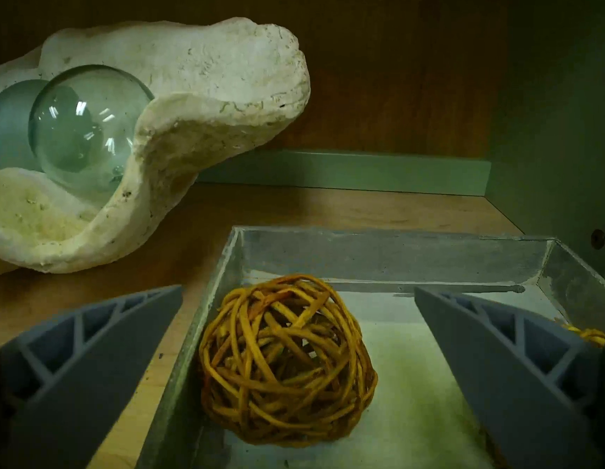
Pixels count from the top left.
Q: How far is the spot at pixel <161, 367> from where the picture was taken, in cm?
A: The spot at pixel <161, 367> lies at roughly 21.2 cm from the camera.
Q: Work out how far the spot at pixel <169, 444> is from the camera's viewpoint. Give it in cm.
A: The spot at pixel <169, 444> appears at a camera distance of 13.0 cm.
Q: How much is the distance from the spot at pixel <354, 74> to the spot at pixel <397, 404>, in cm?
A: Measured in 3D, the distance from the spot at pixel <354, 74> to the spot at pixel <397, 404> is 38.1 cm.
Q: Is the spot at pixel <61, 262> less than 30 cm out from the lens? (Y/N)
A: Y
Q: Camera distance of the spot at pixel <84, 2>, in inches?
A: The estimated depth of the spot at pixel <84, 2> from the camera is 15.0 in.
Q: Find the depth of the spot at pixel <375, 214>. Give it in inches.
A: The spot at pixel <375, 214> appears at a camera distance of 16.4 in.
